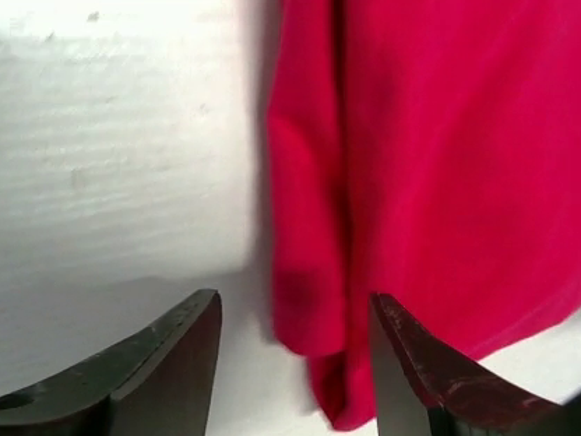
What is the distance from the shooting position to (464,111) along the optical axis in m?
0.17

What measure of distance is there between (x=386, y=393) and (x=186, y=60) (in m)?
0.10

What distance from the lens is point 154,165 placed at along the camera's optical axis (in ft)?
0.50

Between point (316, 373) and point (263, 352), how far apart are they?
2.2 cm

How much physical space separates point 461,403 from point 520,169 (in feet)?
0.43

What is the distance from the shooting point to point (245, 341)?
187 mm

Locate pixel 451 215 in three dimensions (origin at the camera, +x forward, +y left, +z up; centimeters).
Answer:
(18.3, -5.4, 0.1)

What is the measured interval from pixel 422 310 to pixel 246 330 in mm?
63

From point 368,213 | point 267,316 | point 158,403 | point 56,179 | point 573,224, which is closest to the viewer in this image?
point 158,403

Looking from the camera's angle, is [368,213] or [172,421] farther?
[368,213]

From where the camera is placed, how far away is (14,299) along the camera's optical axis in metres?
0.14

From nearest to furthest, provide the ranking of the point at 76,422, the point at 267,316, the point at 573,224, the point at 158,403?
the point at 76,422 < the point at 158,403 < the point at 267,316 < the point at 573,224

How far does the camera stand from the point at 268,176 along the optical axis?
0.572ft

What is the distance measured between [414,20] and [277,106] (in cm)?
4.3

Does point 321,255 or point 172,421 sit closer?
point 172,421

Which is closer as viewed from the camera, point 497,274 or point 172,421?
point 172,421

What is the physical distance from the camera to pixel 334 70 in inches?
5.88

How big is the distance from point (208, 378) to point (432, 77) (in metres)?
0.10

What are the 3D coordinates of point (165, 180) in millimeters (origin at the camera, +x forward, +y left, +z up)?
(156, 35, 10)

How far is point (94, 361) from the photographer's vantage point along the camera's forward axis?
0.10 meters

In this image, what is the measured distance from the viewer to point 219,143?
16.2 centimetres

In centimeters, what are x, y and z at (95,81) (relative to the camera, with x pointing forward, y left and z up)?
(13.9, 4.8, 3.4)

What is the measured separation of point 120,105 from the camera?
0.471 feet
